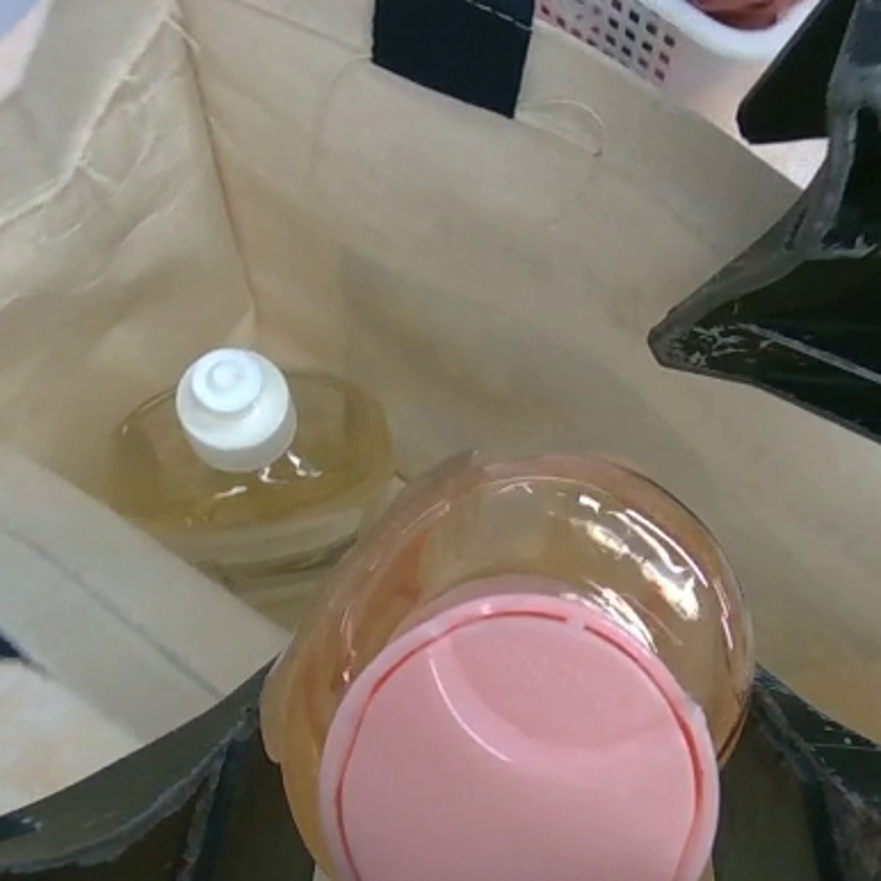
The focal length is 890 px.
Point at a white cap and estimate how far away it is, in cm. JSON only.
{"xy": [236, 409], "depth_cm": 23.3}
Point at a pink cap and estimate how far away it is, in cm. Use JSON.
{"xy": [519, 781], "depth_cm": 9.2}
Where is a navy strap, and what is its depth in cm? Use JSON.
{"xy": [459, 46], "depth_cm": 21.5}
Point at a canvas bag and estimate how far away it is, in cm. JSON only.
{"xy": [206, 172], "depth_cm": 27.1}
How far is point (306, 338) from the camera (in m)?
0.366
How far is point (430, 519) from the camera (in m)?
0.119
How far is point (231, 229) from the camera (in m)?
0.309
